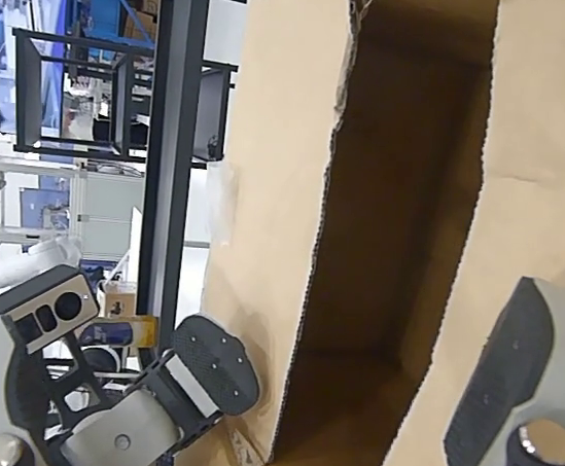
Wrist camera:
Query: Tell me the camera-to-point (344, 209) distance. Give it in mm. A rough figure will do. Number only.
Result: 322
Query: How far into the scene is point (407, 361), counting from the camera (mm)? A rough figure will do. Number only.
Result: 365
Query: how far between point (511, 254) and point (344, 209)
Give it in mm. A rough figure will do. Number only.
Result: 205
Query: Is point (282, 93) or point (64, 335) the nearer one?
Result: point (282, 93)
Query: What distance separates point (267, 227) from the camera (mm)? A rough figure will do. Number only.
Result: 244
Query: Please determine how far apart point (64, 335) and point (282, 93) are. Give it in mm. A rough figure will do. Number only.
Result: 204
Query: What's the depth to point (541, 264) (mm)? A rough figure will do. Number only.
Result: 111
